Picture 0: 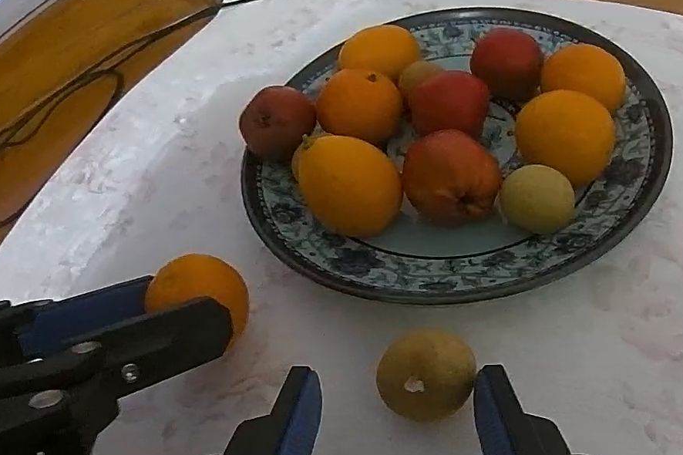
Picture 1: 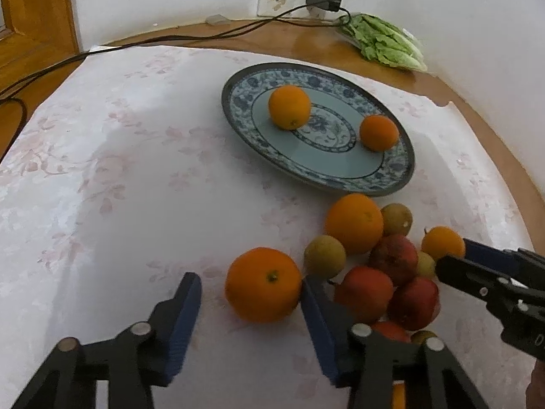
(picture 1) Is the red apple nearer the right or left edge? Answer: right
